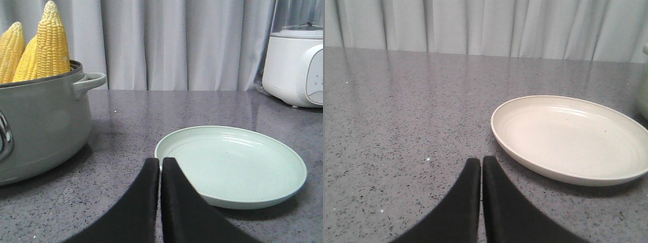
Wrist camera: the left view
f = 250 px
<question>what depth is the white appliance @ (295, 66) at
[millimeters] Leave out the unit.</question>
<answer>579</answer>
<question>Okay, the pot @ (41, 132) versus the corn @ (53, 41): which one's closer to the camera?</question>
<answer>pot</answer>
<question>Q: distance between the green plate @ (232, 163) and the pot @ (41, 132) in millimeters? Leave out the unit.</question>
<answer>260</answer>
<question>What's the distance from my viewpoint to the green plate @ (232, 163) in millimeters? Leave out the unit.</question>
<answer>365</answer>
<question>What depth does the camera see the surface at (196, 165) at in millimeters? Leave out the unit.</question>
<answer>360</answer>
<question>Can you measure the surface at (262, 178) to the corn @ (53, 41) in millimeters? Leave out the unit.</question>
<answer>348</answer>
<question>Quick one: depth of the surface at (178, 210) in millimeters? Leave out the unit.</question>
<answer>74</answer>
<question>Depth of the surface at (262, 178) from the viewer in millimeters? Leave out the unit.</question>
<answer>329</answer>
